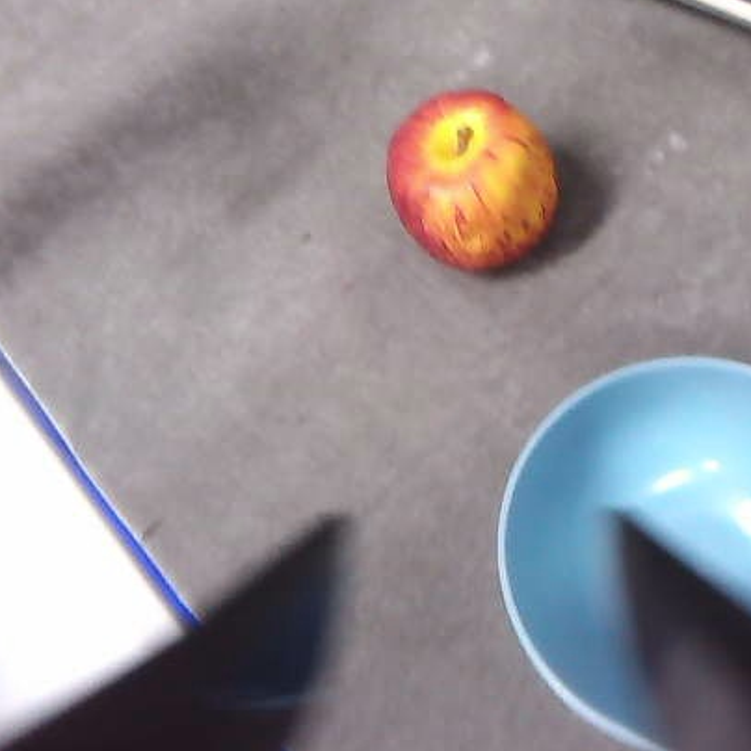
Operator: For a 6 centimetres opening, is the apple narrow enough? (Y/N)
Robot: N
Operator: How far does the camera sit from the bowl? In cm, please.
Robot: 30.7 centimetres
Operator: distance the blue strip at x=90, y=487 and the bowl at x=701, y=543
In cm, please.
Robot: 27.6 centimetres
Operator: From where this photo was taken, how far away is the apple? In cm, please.
Robot: 34.3 centimetres
